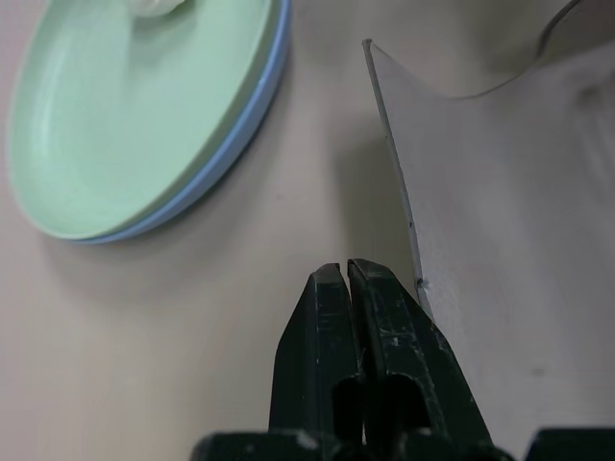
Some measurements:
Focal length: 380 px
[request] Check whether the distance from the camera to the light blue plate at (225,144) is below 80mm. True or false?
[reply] False
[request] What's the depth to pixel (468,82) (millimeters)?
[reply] 136mm
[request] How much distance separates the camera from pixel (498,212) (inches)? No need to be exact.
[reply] 5in
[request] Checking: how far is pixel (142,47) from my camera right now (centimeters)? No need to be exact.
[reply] 21cm
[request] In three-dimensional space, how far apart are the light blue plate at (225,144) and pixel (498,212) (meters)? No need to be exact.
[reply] 0.10m
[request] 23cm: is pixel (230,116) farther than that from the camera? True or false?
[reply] False
